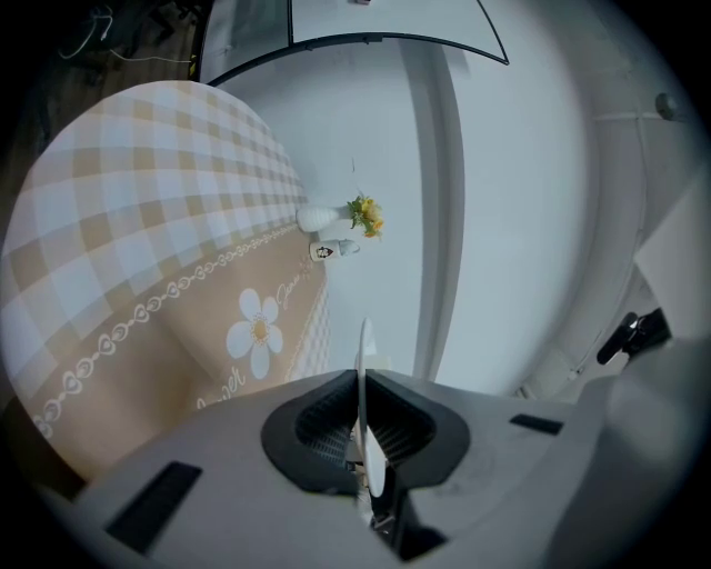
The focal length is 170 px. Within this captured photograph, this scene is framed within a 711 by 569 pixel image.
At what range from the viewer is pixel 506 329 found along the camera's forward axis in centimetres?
91.8

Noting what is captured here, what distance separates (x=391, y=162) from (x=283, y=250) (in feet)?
2.07

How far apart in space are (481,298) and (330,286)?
856 millimetres

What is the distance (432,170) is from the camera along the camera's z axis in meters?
0.67

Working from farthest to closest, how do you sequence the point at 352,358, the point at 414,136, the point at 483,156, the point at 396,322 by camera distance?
the point at 352,358 > the point at 396,322 > the point at 414,136 > the point at 483,156

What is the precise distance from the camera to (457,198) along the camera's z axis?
646mm

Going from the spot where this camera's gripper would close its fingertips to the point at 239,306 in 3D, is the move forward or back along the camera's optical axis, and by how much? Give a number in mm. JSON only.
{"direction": "forward", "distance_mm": 150}

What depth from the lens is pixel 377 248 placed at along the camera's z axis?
33.17 inches

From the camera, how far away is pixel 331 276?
901mm

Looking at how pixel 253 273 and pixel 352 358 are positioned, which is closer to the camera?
pixel 253 273

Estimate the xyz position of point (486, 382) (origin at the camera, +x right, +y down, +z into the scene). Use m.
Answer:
(1.218, 0.928, 1.203)

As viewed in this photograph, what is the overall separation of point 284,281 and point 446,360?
1126 mm

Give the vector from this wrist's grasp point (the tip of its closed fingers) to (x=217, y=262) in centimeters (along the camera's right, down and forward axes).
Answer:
(-22.7, -8.7, 10.9)

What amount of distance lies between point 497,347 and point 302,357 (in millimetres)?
1342

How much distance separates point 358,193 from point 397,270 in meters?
0.44

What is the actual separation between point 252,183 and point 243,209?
0.261ft

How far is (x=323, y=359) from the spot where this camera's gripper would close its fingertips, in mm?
642

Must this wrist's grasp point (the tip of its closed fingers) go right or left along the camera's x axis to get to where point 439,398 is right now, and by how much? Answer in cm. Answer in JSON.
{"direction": "right", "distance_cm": 3.0}

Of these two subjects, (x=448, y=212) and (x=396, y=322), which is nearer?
(x=448, y=212)

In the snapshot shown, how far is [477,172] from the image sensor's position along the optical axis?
54.2cm

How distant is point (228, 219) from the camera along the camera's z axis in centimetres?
24.3

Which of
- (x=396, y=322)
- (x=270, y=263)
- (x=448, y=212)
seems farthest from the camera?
(x=396, y=322)

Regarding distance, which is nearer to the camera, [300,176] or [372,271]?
[300,176]

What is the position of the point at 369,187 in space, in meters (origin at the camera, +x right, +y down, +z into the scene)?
(0.061, -0.455, 0.717)

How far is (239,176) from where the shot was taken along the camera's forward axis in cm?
26.2

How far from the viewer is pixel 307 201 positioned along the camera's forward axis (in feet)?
2.25

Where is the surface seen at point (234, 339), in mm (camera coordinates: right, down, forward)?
(-202, 92, 236)
